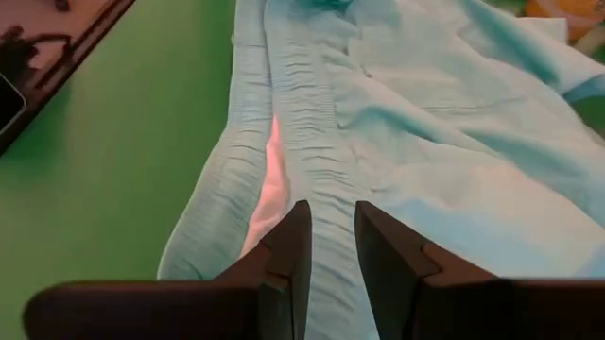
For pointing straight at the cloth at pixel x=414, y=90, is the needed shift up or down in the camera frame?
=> up
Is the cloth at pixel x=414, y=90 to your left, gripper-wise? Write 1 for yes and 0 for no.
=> 0
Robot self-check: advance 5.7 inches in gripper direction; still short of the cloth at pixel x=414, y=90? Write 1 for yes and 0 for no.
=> 1
